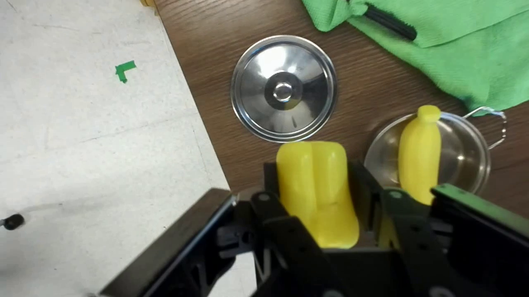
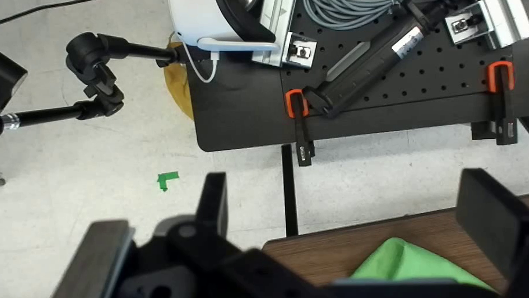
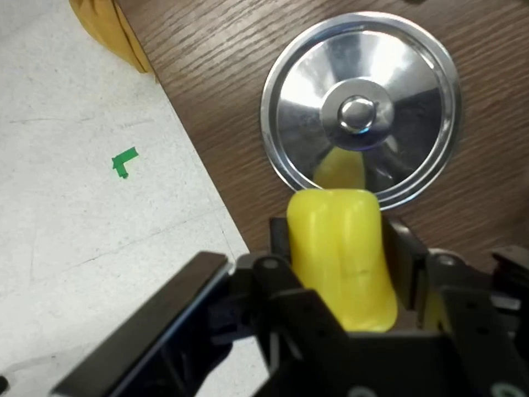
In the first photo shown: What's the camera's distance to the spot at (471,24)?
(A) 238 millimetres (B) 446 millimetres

(A)

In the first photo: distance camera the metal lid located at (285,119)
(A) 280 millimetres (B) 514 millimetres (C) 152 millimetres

(A)

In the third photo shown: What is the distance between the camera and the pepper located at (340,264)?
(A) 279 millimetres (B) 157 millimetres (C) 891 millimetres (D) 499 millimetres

(B)

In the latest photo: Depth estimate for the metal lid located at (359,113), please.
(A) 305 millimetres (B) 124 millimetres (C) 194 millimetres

(C)

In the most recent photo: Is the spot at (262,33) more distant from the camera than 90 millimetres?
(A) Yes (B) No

(A)

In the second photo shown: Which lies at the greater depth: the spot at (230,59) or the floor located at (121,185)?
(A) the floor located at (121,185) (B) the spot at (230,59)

(A)

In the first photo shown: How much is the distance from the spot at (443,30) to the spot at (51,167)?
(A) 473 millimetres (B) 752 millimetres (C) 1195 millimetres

(C)

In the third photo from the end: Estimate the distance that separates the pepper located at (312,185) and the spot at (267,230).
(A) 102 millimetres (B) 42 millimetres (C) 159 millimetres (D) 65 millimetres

(D)

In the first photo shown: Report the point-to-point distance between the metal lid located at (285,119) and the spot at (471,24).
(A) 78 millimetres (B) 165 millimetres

(B)

